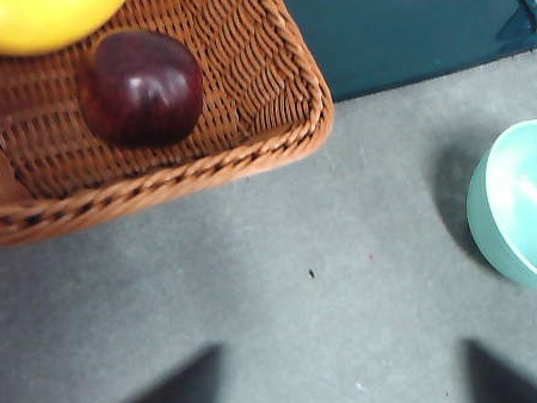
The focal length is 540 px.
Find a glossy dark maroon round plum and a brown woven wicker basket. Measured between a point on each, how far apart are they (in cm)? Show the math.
Glossy dark maroon round plum: at (141, 87), depth ~ 26.3 cm
Brown woven wicker basket: at (242, 160), depth ~ 27.1 cm
Gap in the image plane ~ 5.8 cm
Depth gap = 27.1 - 26.3 = 0.8 cm
Distance = sqrt(gap in the image plane**2 + depth gap**2) = sqrt(5.8**2 + 0.8**2) = 5.9 cm
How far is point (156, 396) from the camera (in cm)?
9.5
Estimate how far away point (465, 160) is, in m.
0.412
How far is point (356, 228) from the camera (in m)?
0.356
